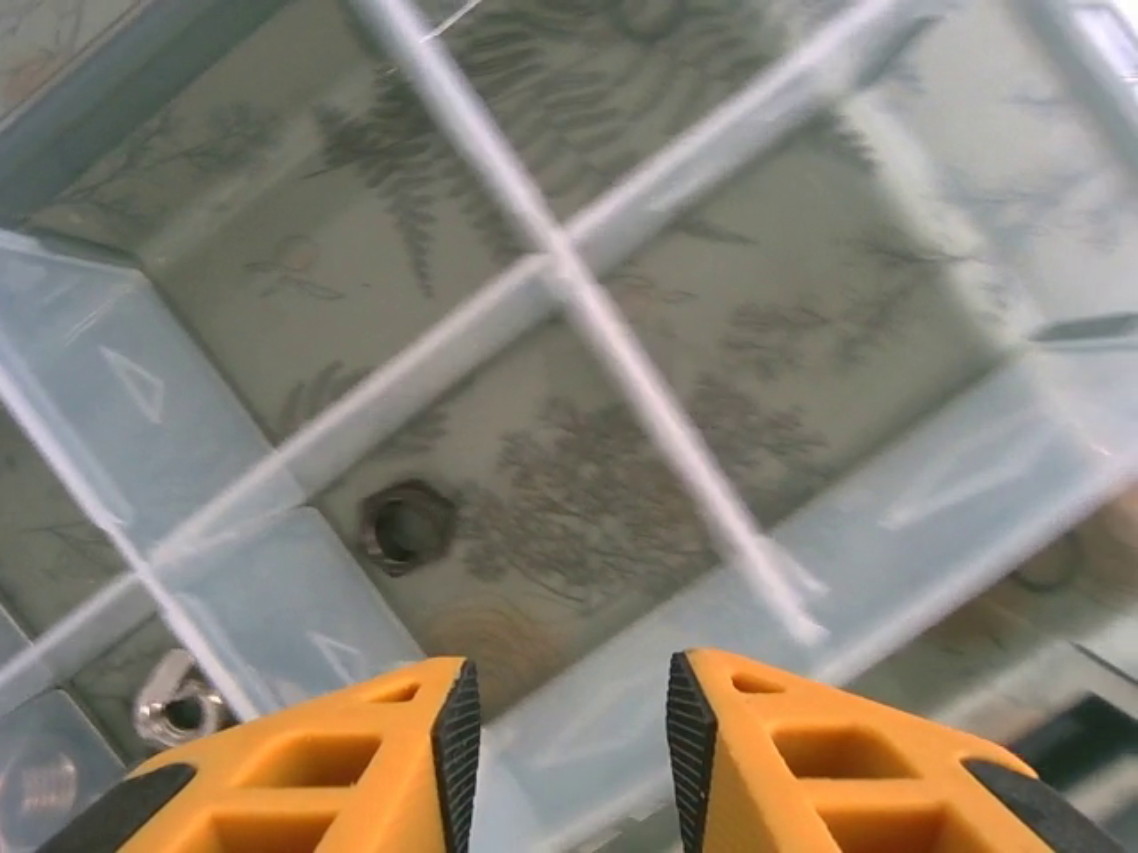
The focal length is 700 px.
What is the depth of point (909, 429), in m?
0.147
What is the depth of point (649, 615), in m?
0.152
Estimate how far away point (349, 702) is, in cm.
7.6
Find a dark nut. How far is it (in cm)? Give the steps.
Pixel: (406, 525)
Endpoints: (365, 545), (452, 505)
Apparent size = √((452 − 365)² + (545 − 505)²) = 96 px
Real size ≈ 2.1 cm
Distance = focal length × real size / apparent size = 700 × 2.1 / 96 = 15.3 cm
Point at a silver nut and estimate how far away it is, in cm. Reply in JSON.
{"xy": [176, 697], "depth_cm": 15.0}
